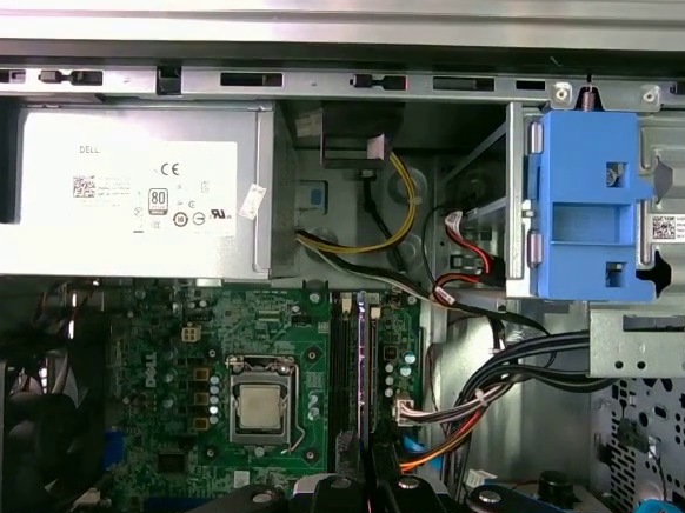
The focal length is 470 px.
**Is the spot at pixel x=659, y=37 farther from the camera than the spot at pixel x=460, y=366, or is it the other way around?**
spot at pixel x=460, y=366

**Is the spot at pixel x=220, y=177 farther from the camera than the spot at pixel x=272, y=452, or is it the other way around?**
spot at pixel x=272, y=452

**If you measured straight from the spot at pixel x=659, y=37 to the spot at pixel x=220, y=177 with a ruler, what would you get in meters?**
0.20

**What is the distance between the spot at pixel x=521, y=201 and the spot at pixel x=460, y=366, measured point to point in meters?**
0.19

**Judging from the image, how far is the spot at pixel x=523, y=293 from the spot at pixel x=272, y=452 in meters?**
0.23

**I'd like the distance from the camera to the spot at pixel x=408, y=42. (in meters)**
0.20

**camera to the spot at pixel x=523, y=293 distance pls
(in meters)**
0.21

